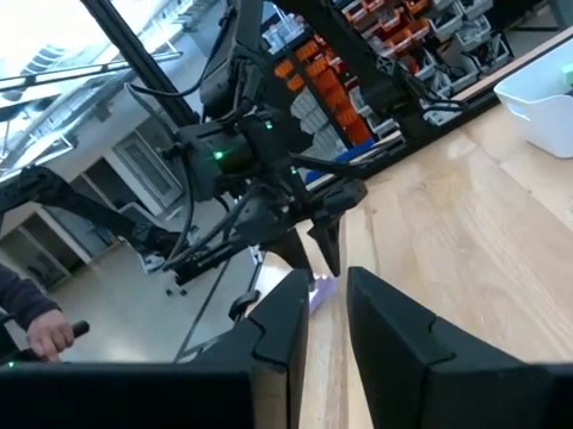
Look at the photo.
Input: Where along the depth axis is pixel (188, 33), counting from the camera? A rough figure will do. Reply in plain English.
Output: Its depth is about 475 centimetres.
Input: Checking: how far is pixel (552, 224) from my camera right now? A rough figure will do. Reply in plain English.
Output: The depth is 36 centimetres.
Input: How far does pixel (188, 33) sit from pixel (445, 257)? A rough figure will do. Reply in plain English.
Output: Roughly 508 centimetres.
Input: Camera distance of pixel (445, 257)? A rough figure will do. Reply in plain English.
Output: I'd estimate 42 centimetres.
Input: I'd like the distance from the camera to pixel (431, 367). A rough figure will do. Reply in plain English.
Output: Somewhere near 6 centimetres.
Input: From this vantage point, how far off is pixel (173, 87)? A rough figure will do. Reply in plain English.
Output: Depth: 73 centimetres.
